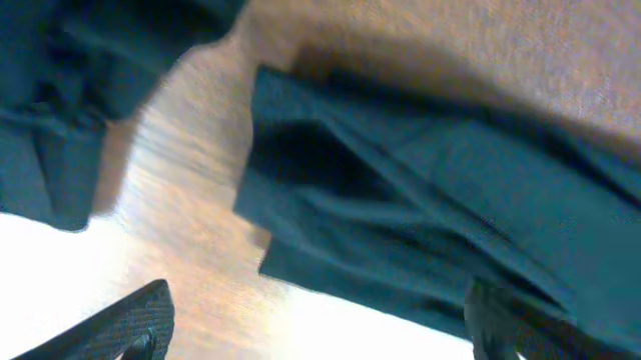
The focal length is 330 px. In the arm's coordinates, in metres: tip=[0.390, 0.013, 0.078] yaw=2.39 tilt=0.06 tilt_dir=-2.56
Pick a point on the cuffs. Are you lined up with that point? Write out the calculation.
Cuffs: at (299, 200)
Spot straight below the gripper: (317, 194)
Offset right in the picture ≈ -0.009 m
Offset up in the picture ≈ -0.004 m
Picture right, in the arm's axes = (cos(yaw), sin(yaw)) = (cos(2.39), sin(2.39)) = (-0.731, 0.683)
Picture up, in the arm's axes = (-sin(yaw), cos(yaw)) = (-0.683, -0.731)
Move = offset right × picture right + offset up × picture up = -0.009 × (-0.731, 0.683) + (-0.004) × (-0.683, -0.731) = (0.009, -0.003) m
Target = tip + move = (0.390, 0.013) + (0.009, -0.003) = (0.399, 0.010) m
Distance to move = √(0.009² + (-0.003)²) = 0.009 m
Lined up (within 0.02 m)? 0.009 < 0.02, so yes
